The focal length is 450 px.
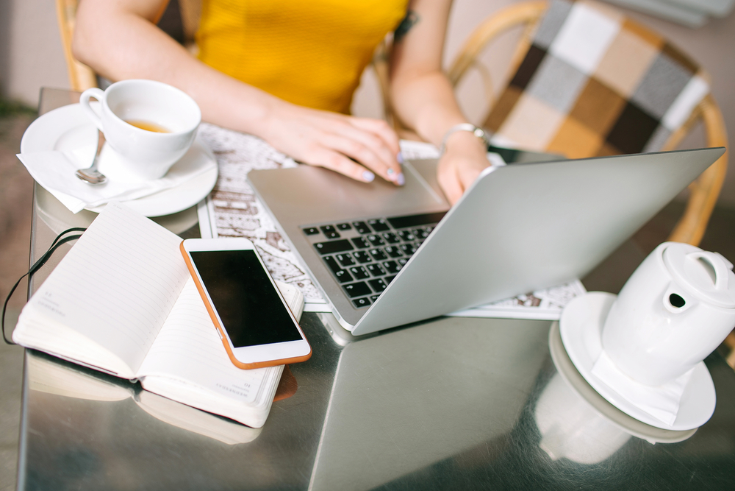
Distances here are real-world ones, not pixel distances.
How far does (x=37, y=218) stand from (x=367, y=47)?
67 centimetres

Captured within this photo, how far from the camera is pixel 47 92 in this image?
1.94 feet

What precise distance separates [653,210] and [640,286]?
151 millimetres

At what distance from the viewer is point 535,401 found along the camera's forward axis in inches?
17.3

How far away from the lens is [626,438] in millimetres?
429

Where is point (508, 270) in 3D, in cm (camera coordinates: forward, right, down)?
(47, 15, 3)

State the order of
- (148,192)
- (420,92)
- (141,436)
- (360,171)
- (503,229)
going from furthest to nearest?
(420,92) > (360,171) > (148,192) > (503,229) > (141,436)

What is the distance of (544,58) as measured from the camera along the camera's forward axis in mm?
1140

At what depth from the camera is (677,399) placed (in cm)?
46

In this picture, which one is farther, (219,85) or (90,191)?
(219,85)

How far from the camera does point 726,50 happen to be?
1.85 m

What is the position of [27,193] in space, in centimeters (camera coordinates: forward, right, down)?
(117, -88, -13)

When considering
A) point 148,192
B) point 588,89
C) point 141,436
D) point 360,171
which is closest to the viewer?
point 141,436

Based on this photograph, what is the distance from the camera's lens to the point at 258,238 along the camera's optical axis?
0.50 metres

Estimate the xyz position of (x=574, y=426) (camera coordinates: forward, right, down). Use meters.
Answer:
(0.43, 0.19, 0.17)

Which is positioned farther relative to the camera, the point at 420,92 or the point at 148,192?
the point at 420,92

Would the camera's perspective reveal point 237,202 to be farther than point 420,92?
No

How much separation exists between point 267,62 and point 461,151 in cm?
41

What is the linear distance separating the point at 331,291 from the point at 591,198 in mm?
258

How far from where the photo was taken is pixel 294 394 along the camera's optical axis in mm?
370

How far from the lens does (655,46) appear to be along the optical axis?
1052mm

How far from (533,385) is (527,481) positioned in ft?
0.35

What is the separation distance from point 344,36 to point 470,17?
1.14m
